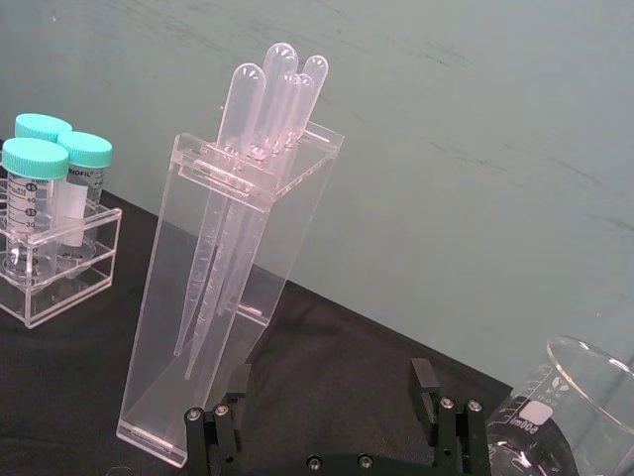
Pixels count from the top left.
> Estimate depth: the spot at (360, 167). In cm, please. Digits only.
73.5
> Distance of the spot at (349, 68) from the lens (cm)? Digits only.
67.4
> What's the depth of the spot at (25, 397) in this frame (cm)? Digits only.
23.2
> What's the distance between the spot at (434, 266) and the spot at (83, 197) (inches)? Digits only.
25.2
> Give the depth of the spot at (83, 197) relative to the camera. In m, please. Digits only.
0.279
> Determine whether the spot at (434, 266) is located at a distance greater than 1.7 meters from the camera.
no
